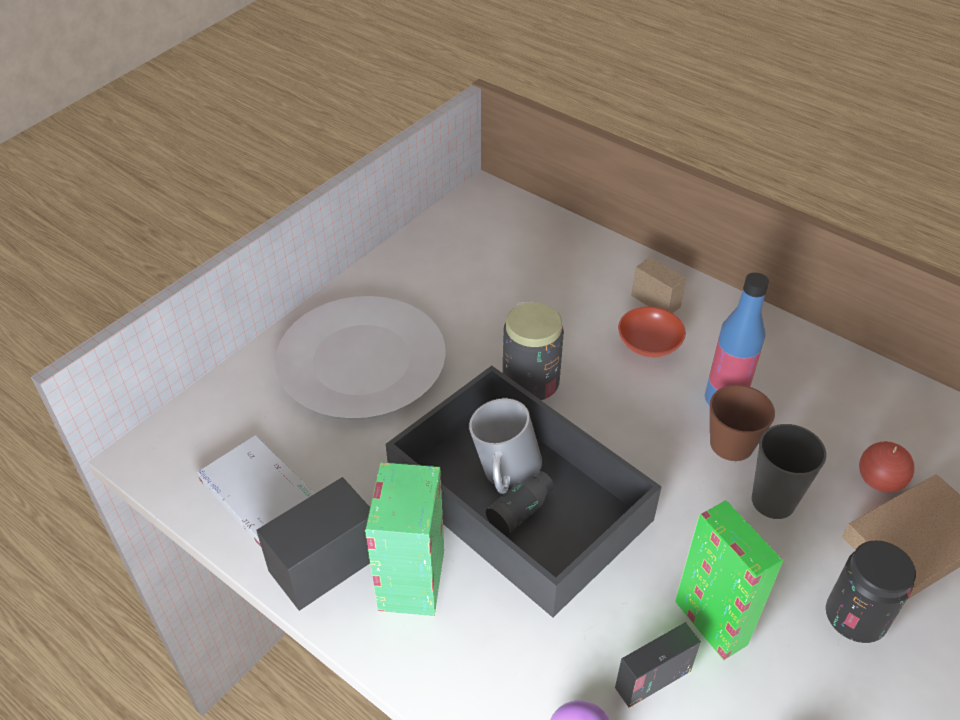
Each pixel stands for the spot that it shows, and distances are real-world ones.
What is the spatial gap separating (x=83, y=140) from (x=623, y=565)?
109.74 inches

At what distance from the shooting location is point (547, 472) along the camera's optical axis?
4.370ft

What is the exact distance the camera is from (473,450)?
135.9 cm

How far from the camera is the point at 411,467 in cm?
112.1

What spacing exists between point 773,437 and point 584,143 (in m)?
0.624

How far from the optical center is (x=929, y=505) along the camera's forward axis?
4.131 ft

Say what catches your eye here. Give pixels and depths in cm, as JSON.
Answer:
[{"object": "bottle", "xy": [740, 339], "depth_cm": 130.7}, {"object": "jar", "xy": [533, 348], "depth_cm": 134.3}]

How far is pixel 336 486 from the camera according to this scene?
1203 mm

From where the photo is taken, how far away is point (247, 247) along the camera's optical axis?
4.623 ft

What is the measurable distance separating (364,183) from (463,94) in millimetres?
270

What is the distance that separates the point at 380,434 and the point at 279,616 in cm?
30.4

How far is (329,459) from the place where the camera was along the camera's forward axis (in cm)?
135.2

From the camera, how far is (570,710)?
1033mm

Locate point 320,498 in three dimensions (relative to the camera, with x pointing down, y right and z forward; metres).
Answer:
(0.170, -0.196, 1.191)

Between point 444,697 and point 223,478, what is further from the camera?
point 223,478

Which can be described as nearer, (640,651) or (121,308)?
(640,651)

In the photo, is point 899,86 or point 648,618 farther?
point 899,86

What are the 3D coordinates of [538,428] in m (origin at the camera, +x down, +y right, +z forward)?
(0.096, 0.082, 1.357)
